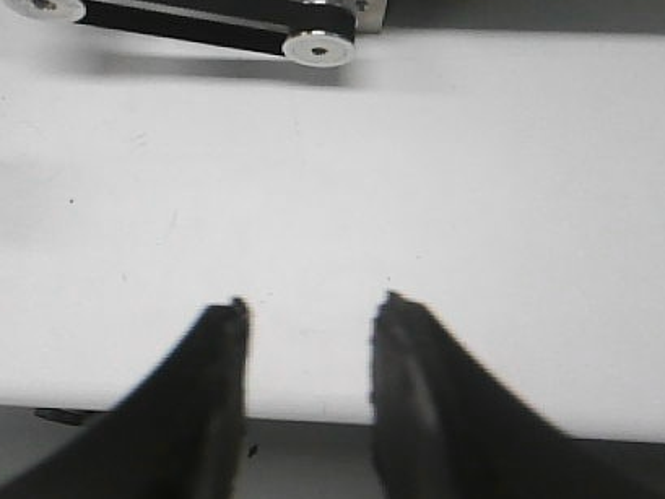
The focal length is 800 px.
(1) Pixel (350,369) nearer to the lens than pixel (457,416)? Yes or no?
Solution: no
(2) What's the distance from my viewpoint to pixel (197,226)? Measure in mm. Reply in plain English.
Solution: It's about 311 mm away.
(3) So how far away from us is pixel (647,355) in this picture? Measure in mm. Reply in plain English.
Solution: Its depth is about 302 mm.
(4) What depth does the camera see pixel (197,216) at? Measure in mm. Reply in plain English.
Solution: About 312 mm from the camera.
